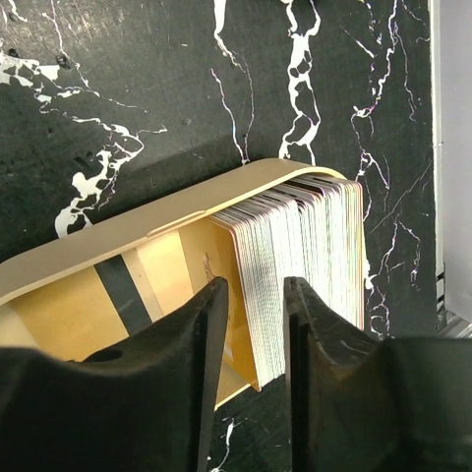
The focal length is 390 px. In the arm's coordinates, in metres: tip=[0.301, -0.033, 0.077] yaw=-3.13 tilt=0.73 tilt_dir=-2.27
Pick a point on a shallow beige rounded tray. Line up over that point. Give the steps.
Shallow beige rounded tray: at (44, 300)
Spot straight below the gripper: (244, 274)
Offset right in the image: about -0.072 m
Offset up in the image: about -0.016 m
Image right, in the arm's axes = (cos(yaw), sin(yaw)) = (cos(-3.13), sin(-3.13)) = (-1.000, -0.012)
Image up, in the arm's axes = (-sin(yaw), cos(yaw)) = (0.012, -1.000)
Move = offset right * image right + offset up * image up = -0.072 * (-1.000, -0.012) + (-0.016) * (0.012, -1.000) = (0.072, 0.017) m
Goal = tip + move = (0.301, -0.033) + (0.072, 0.017) = (0.373, -0.016) m
Length of the move = sqrt(0.072^2 + 0.017^2) = 0.074 m
Already lined up (within 0.02 m)? 0.074 >= 0.02, so no
